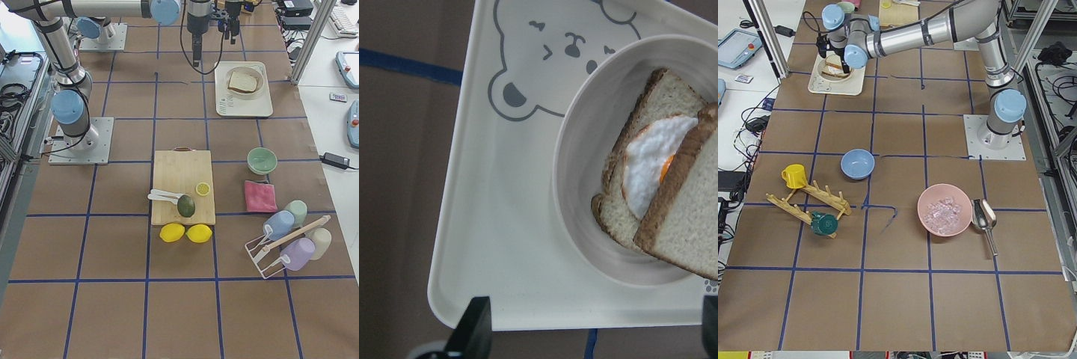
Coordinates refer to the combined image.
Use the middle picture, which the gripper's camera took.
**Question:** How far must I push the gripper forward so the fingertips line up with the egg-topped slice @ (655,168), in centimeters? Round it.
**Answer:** 10cm along the approach axis.

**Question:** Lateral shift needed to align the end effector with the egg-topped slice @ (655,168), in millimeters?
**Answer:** I'd say 51mm to the right.

